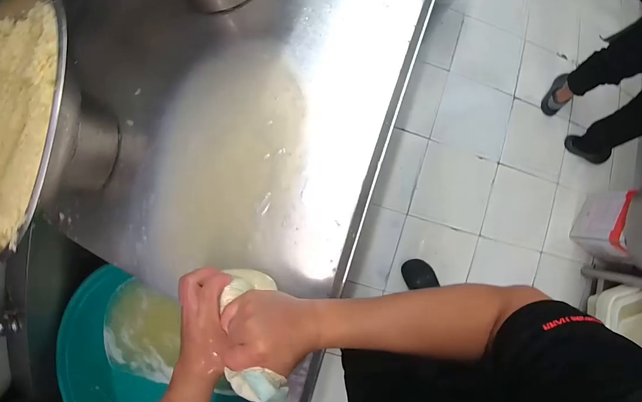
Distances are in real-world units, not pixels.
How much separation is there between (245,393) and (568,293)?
61.70 inches

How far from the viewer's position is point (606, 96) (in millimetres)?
1237

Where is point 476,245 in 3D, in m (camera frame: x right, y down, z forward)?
(0.601, 0.182, 1.298)

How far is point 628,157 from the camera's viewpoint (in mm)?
1273

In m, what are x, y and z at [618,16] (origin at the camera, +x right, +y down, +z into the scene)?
(1.649, -1.049, 1.288)

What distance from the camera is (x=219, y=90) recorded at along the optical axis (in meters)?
0.486

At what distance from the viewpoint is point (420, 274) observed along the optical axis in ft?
4.192

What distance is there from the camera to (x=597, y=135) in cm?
113.0

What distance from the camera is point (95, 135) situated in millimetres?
426

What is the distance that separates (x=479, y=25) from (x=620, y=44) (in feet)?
2.206

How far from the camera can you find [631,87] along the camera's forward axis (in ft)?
4.170

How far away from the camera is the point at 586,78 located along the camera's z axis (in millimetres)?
932

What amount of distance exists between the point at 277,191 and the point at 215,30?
279 mm

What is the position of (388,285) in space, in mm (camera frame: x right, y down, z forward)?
(245, 319, 1293)

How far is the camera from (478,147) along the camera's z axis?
51.30 inches

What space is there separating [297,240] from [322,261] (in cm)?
4.4

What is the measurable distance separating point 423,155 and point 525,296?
1044 mm
